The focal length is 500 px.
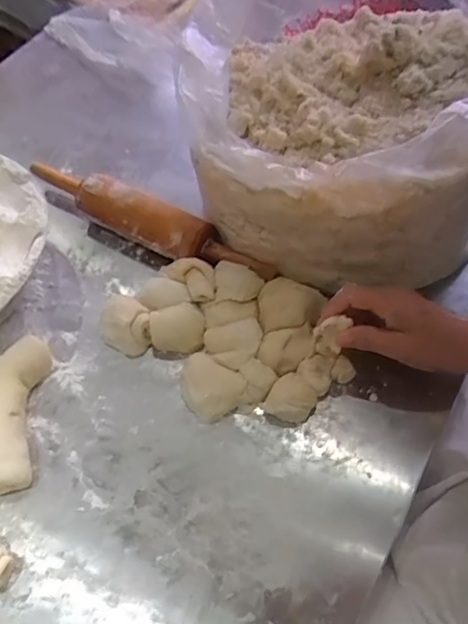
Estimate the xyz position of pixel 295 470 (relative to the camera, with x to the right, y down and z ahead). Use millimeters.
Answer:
(57, 148, 453)

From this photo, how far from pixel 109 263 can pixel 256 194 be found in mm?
230

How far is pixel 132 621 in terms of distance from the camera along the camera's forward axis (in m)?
0.39

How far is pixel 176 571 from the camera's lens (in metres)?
0.41

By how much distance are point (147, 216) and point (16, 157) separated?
0.32 meters

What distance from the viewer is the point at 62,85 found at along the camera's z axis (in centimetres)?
81.8

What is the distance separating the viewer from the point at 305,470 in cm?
45.3

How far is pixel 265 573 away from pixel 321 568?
0.155ft

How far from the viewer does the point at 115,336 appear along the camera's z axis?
52.6cm

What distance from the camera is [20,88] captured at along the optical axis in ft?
2.73

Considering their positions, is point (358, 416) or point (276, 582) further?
point (358, 416)

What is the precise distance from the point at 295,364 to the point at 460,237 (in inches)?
7.95

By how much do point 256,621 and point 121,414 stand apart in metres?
0.23

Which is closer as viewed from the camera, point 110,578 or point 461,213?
point 110,578

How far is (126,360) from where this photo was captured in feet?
1.75

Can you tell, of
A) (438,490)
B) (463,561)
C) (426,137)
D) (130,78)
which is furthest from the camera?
(130,78)

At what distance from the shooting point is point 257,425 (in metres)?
0.48

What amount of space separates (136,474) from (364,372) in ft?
0.80

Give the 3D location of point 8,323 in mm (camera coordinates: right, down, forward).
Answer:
(-245, 14, 563)

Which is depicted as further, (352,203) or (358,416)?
(358,416)

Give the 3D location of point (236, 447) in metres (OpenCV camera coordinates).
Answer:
(0.002, 0.130, 0.471)

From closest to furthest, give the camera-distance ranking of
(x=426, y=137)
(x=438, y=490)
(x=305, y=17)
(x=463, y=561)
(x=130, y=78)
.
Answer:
(x=426, y=137) → (x=463, y=561) → (x=438, y=490) → (x=305, y=17) → (x=130, y=78)

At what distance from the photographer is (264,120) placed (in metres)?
0.48
